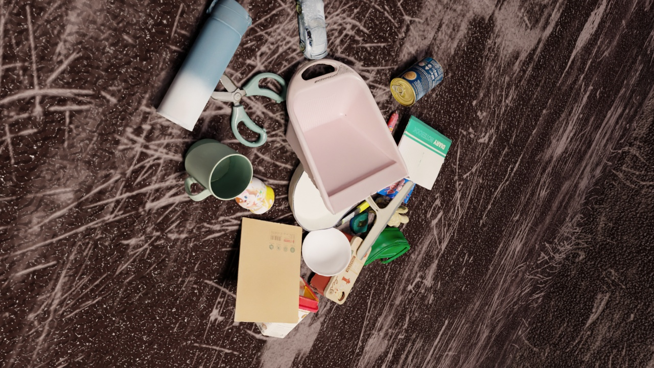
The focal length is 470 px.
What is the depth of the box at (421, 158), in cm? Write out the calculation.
Edges: (398, 145), (440, 167)
Real size ≈ 13.0 cm
Size in the image = √((440 - 398)² + (167 - 145)²) = 47 px
Depth = focal length · real size / size in the image = 470 · 13.0 / 47 = 130.0 cm
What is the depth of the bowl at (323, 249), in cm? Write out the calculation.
Edges: (301, 252), (351, 252)
Real size ≈ 12.0 cm
Size in the image = 351 - 301 = 50 px
Depth = focal length · real size / size in the image = 470 · 12.0 / 50 = 112.8 cm
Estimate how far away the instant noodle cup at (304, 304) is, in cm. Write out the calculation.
Edges: (311, 287), (264, 335)
Real size ≈ 15.4 cm
Size in the image = √((311 - 264)² + (335 - 287)²) = 67 px
Depth = focal length · real size / size in the image = 470 · 15.4 / 67 = 108.0 cm
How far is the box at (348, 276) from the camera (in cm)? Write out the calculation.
Edges: (357, 236), (324, 297)
Real size ≈ 17.5 cm
Size in the image = √((357 - 324)² + (297 - 236)²) = 69 px
Depth = focal length · real size / size in the image = 470 · 17.5 / 69 = 119.2 cm
